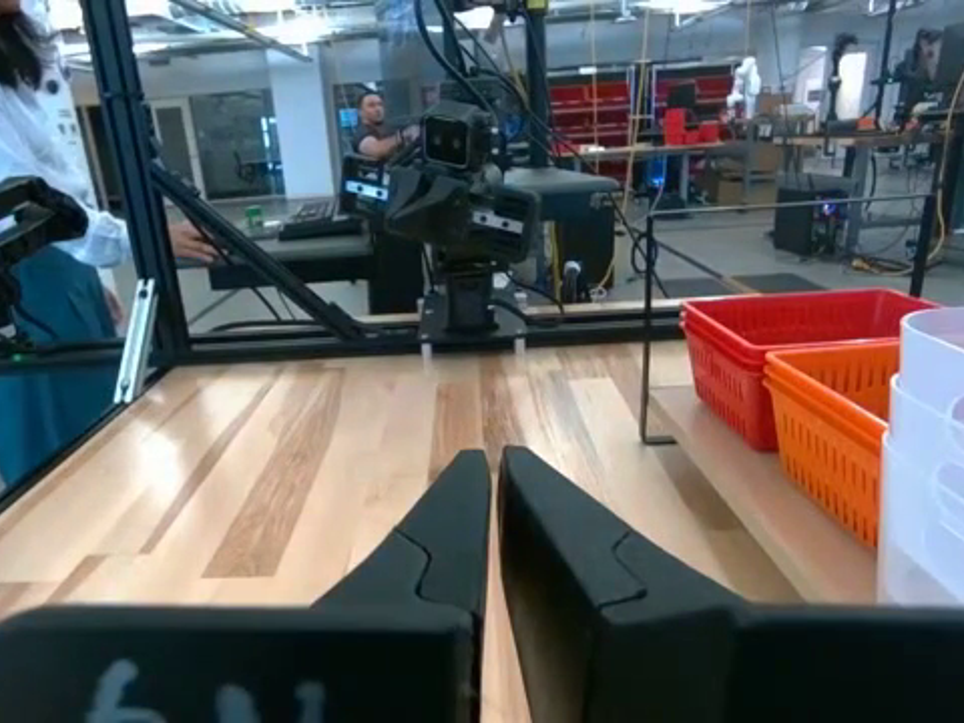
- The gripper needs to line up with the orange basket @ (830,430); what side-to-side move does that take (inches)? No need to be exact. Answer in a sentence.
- The lateral offset of the orange basket @ (830,430) from the gripper fingertips is 7 inches right.
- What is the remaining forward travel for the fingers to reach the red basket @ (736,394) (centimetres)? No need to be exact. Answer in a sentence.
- Depth-wise, along the approach, the red basket @ (736,394) lies in front of the fingers by 29 centimetres.
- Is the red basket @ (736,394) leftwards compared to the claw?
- No.
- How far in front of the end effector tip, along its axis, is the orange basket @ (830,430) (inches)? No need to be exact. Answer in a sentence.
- The along-axis distance from the fingertips to the orange basket @ (830,430) works out to 8 inches.
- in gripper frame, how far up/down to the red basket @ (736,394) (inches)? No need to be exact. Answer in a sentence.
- For the arm to point straight at the red basket @ (736,394), its up/down shift in the end effector's frame is 4 inches down.
